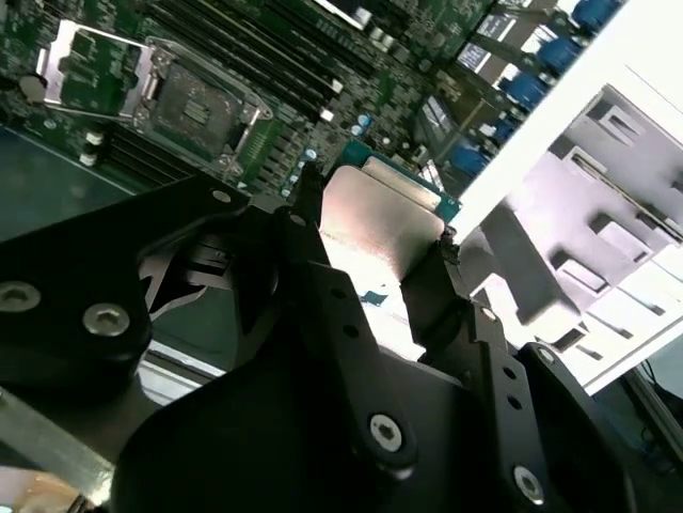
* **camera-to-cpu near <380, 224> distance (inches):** 5.6
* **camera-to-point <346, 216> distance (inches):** 5.6
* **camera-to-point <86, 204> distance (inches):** 12.7
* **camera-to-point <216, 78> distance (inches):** 12.4
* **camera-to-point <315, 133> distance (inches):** 13.2
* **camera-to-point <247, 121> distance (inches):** 13.0
